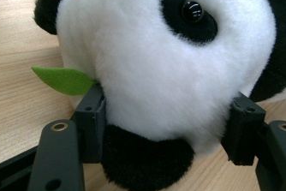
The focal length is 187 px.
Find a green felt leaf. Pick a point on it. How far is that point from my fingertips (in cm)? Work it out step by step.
Where the fingertips would meet: pixel (157, 103), depth ≈ 11.4 cm
Green felt leaf: pixel (63, 79), depth ≈ 9.8 cm
Forward = object depth - fingertip depth = 9.8 - 11.4 = -1.6 cm
Right of the fingertips ≈ -5.1 cm
Down from the fingertips ≈ -1.3 cm
Total distance = √(forward² + right² + down²) = √((-1.6)² + (-5.1)² + (-1.3)²) = 5.5 cm
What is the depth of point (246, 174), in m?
0.160
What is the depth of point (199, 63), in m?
0.084
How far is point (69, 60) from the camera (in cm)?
9.8
